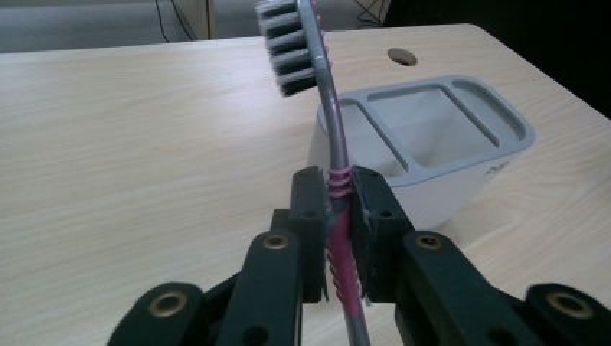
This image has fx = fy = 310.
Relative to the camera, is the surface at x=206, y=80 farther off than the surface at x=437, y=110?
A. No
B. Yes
B.
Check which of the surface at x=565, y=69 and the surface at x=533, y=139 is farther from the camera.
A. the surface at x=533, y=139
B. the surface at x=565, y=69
B.
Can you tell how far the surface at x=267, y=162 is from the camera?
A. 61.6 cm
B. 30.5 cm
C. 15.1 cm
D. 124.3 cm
B.
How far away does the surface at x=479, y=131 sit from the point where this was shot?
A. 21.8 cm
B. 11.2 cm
A.
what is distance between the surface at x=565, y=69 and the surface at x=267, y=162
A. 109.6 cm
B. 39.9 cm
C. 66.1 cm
A.
